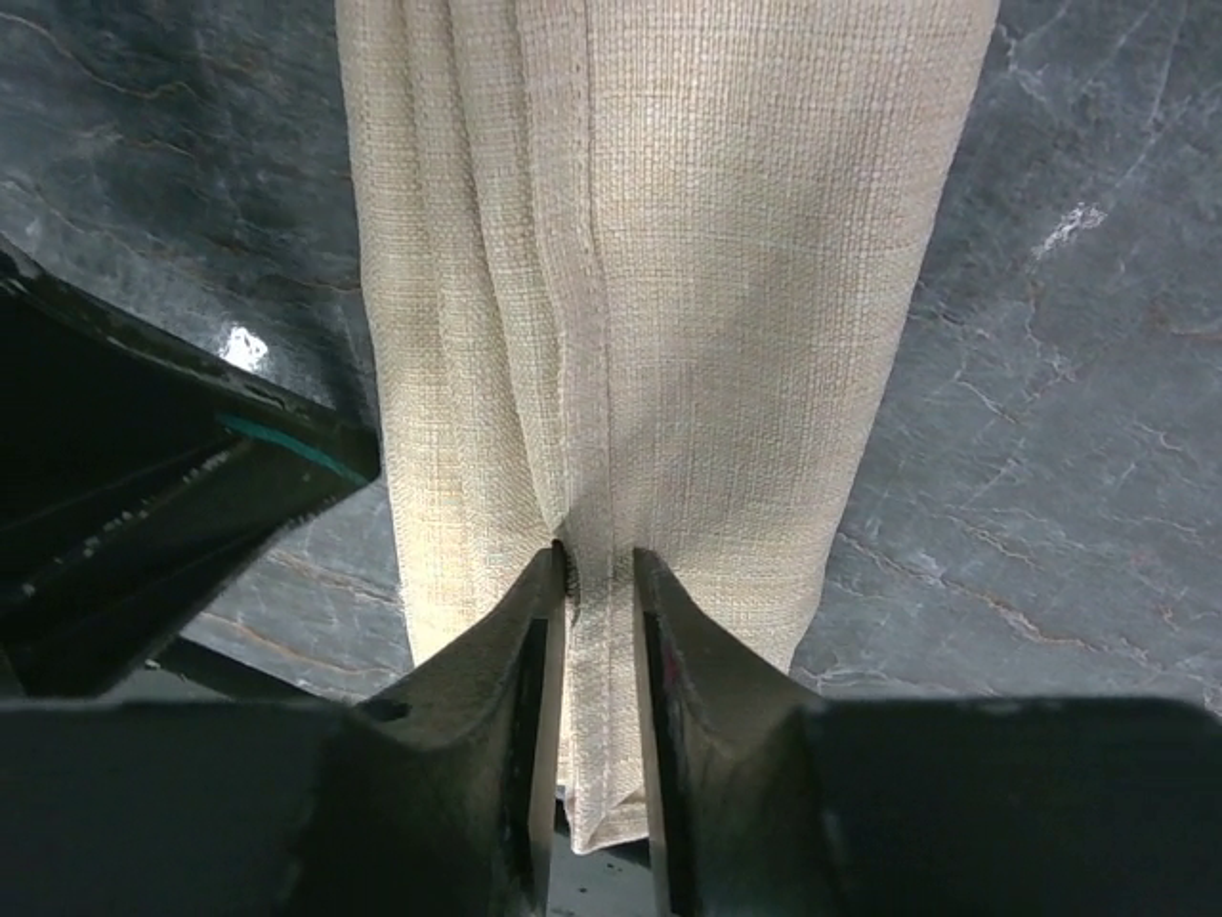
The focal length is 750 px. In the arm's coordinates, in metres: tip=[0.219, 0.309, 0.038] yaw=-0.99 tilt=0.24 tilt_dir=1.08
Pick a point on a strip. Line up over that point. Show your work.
Strip: pixel (669, 287)
Spot straight below the gripper: (599, 556)
Offset right in the image ~ 0.012 m
Offset up in the image ~ 0.054 m
Image right, in the arm's axes = (cos(yaw), sin(yaw)) = (cos(-0.99), sin(-0.99)) = (0.549, -0.836)
Image up, in the arm's axes = (-sin(yaw), cos(yaw)) = (0.836, 0.549)
Move = offset right * image right + offset up * image up = 0.012 * (0.549, -0.836) + 0.054 * (0.836, 0.549) = (0.052, 0.020) m
Target = tip + move = (0.219, 0.309) + (0.052, 0.020) = (0.271, 0.329) m
Length of the move = sqrt(0.052**2 + 0.020**2) = 0.056 m
Already lined up (within 0.02 m)? 0.056 >= 0.02, so no
